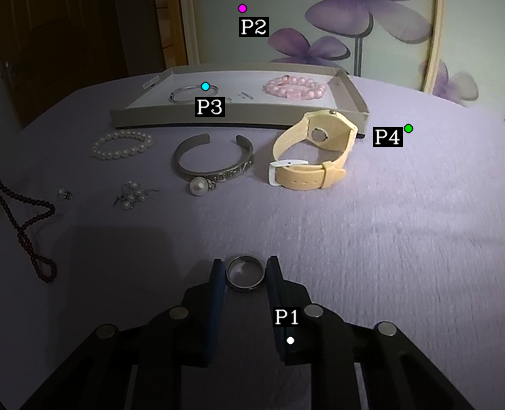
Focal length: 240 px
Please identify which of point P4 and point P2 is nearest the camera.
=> Point P4 is the nearer one.
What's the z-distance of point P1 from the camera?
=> Roughly 67 millimetres.
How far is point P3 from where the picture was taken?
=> That's 338 millimetres.
